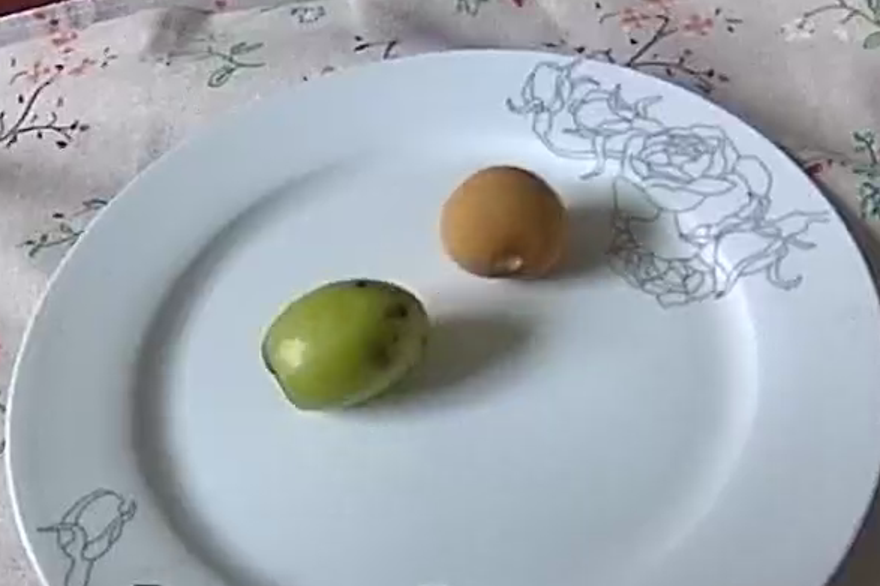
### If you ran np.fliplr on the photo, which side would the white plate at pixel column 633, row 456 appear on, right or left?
Left.

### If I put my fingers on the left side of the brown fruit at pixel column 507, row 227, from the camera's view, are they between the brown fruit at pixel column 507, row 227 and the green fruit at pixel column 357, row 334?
Yes.

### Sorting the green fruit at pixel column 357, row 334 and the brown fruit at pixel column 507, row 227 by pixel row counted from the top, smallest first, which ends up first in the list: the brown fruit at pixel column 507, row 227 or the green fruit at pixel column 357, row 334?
The brown fruit.

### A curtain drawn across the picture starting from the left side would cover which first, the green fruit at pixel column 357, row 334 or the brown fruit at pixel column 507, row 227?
The green fruit.

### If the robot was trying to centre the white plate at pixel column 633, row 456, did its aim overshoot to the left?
Yes.

